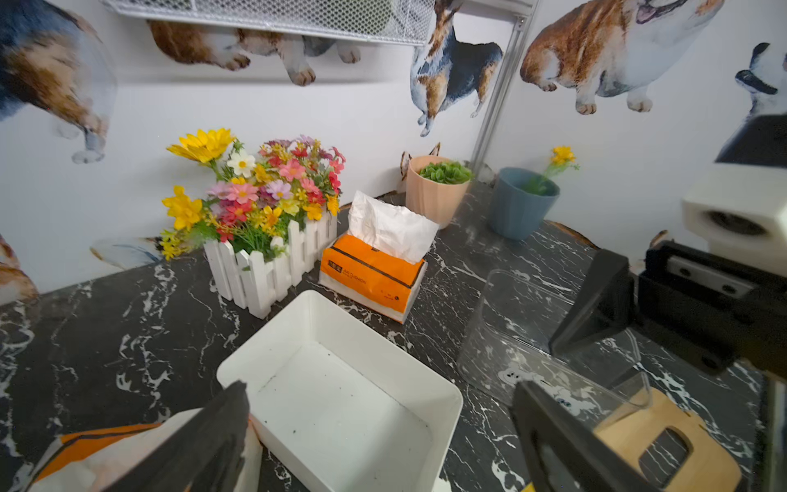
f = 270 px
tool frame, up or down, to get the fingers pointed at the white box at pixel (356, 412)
down
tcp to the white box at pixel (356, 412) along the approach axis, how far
14.6 cm
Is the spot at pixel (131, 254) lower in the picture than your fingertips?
no
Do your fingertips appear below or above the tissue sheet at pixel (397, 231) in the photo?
below
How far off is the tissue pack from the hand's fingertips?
32.5 cm
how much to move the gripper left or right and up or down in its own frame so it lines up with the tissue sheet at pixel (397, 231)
2.0 cm to the right, 9.5 cm down
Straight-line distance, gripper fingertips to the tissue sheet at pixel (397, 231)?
34.3 cm
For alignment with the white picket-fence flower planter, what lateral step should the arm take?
17.2 cm to the left
